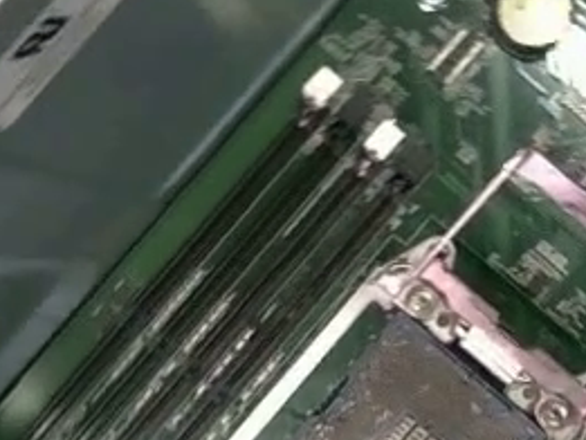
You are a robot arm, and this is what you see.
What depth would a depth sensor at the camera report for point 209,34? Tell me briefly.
The distance between the lens and point 209,34 is 18.6 centimetres.
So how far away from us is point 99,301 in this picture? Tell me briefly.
The distance from the camera to point 99,301 is 24.6 centimetres.
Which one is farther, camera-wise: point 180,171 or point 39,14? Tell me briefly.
Of the pair point 180,171 and point 39,14, the one farther out is point 180,171.
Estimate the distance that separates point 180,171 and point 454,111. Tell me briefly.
The 3D distance between point 180,171 and point 454,111 comes to 7.5 centimetres.
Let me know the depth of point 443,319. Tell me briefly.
The range from the camera to point 443,319 is 23.3 centimetres.
